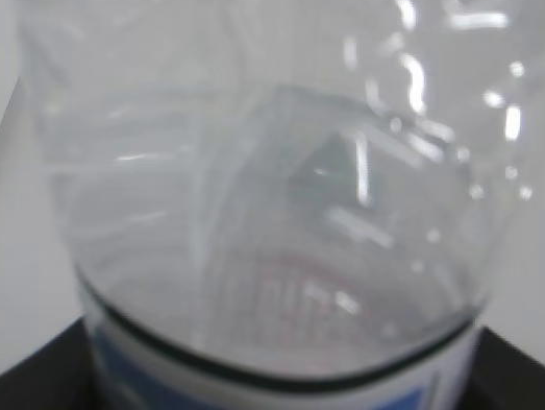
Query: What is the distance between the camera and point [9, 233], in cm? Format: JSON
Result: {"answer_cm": 43.4}
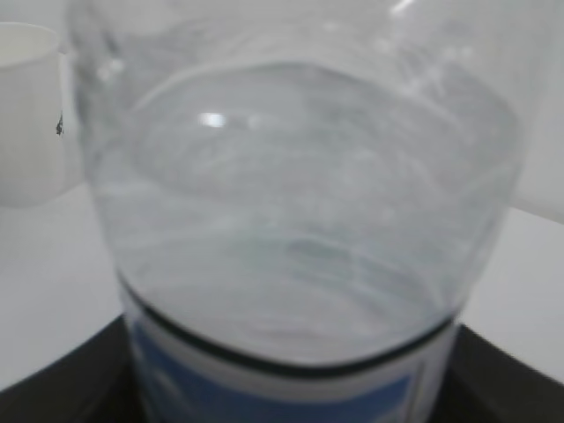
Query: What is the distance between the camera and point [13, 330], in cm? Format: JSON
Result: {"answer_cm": 24.8}
